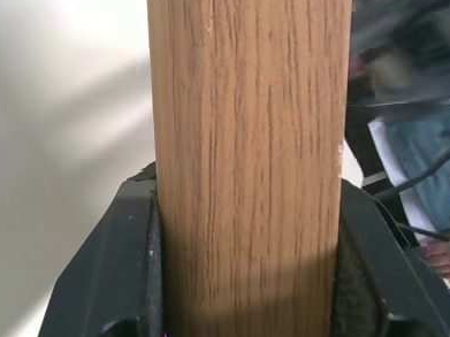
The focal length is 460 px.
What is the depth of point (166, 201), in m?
0.07
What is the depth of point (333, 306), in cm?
7.0
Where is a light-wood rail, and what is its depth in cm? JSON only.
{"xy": [243, 142], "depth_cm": 6.4}
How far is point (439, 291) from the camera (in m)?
0.06
